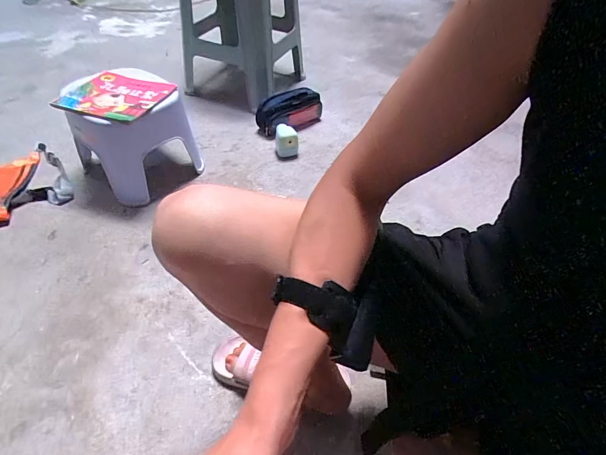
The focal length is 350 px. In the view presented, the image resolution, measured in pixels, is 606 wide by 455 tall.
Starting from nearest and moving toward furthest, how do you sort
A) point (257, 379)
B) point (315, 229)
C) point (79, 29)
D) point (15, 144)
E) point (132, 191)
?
point (257, 379) → point (315, 229) → point (132, 191) → point (15, 144) → point (79, 29)

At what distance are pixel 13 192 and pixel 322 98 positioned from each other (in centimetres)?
91.4

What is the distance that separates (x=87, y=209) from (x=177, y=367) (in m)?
0.512

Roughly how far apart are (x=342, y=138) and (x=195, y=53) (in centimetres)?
57.5

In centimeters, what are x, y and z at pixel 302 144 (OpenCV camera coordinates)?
(-0.3, -25.5, 108.0)

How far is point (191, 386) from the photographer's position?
62.5cm

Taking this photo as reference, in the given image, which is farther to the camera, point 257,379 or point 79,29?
point 79,29

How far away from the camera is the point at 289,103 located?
1.104m

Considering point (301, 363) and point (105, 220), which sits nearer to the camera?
point (301, 363)

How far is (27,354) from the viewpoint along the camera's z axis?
646mm

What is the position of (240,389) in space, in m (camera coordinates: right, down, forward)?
(-0.107, 0.276, 0.617)

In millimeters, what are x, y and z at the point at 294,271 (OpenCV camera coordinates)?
(-7, 35, 291)

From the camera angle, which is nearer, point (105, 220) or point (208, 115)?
point (105, 220)

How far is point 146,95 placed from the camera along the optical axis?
83.7 cm

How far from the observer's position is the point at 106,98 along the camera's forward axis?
815mm

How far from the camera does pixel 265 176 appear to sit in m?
0.994

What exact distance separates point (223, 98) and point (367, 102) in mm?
608

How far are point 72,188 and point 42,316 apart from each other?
1.227 ft

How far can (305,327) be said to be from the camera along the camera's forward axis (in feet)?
0.884

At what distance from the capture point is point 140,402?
60.6cm

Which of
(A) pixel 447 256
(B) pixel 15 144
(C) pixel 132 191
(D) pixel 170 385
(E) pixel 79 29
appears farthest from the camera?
(E) pixel 79 29

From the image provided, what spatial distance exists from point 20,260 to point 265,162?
2.078 feet

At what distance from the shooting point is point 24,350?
652mm
